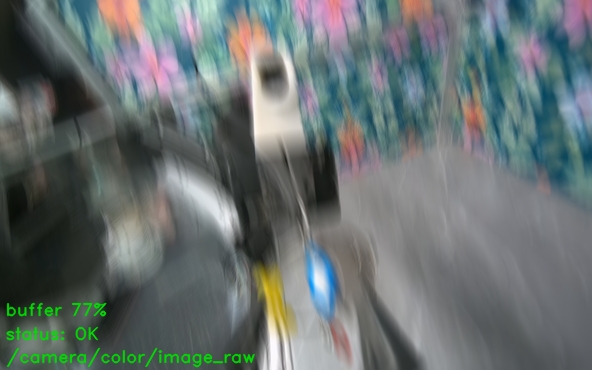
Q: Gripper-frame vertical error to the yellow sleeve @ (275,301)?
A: Down 31 mm.
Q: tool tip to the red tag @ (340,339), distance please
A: About 28 mm.
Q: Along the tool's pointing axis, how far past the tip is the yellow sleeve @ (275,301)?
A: About 19 mm.
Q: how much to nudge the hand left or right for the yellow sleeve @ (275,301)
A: Left 20 mm.
